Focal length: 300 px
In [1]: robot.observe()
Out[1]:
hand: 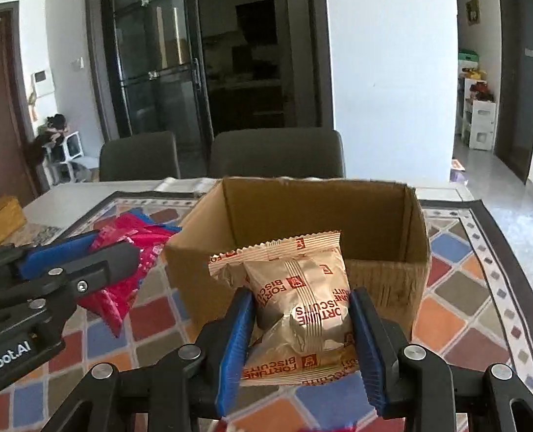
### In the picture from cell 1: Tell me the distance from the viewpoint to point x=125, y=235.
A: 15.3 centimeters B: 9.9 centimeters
A

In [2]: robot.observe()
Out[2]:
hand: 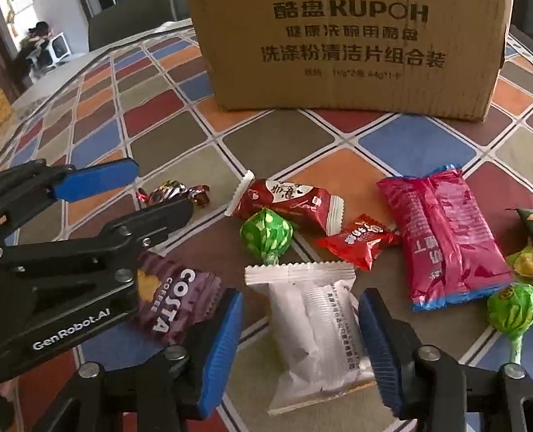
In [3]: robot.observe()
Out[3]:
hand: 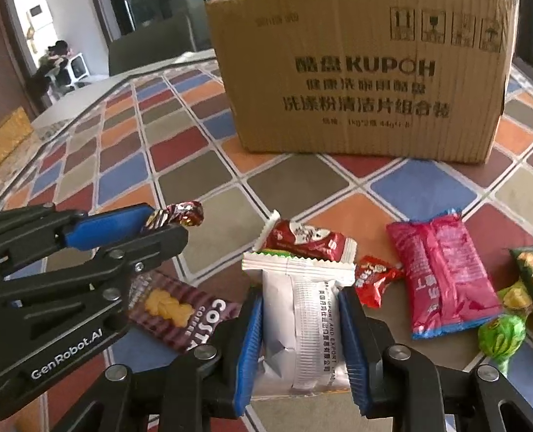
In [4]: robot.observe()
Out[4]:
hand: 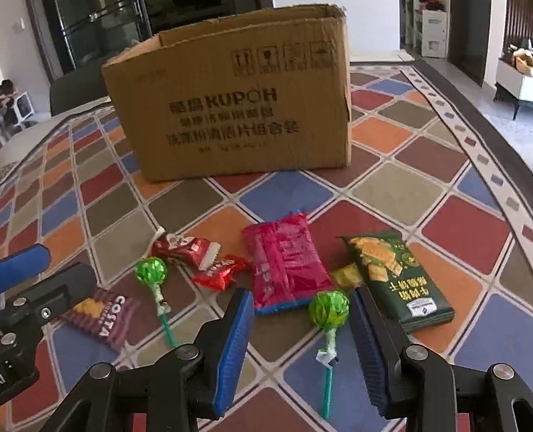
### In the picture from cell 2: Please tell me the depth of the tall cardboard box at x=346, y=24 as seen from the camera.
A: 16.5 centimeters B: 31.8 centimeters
A

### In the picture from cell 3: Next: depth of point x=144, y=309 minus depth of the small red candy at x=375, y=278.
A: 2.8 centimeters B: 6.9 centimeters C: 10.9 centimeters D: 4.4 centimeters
A

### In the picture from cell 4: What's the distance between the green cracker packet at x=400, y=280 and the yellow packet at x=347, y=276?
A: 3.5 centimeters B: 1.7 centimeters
A

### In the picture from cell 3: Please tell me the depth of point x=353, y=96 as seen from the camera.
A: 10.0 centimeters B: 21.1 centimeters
B

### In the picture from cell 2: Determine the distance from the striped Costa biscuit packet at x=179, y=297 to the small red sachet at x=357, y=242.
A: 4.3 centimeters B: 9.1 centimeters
B

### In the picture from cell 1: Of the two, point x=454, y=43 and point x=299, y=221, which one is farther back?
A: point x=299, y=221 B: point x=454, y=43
B

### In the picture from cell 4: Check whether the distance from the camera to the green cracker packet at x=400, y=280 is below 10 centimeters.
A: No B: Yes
A

